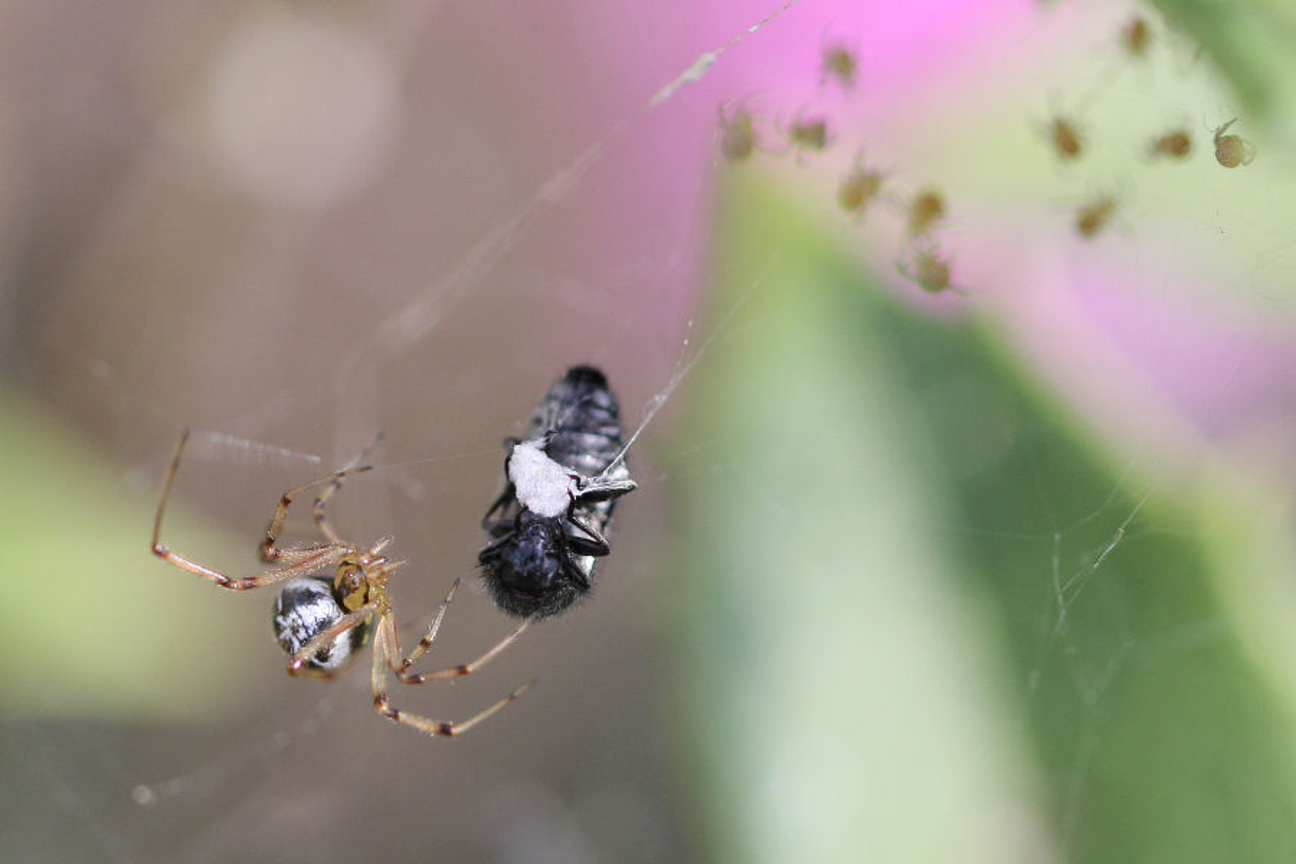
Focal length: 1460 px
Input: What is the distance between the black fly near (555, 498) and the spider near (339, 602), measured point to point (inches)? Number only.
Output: 0.4
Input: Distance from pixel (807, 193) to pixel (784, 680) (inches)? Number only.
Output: 0.6
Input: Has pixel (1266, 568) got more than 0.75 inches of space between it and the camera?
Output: Yes
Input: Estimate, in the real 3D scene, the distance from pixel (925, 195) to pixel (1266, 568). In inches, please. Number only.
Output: 0.5
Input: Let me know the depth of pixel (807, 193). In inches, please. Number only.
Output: 1.7
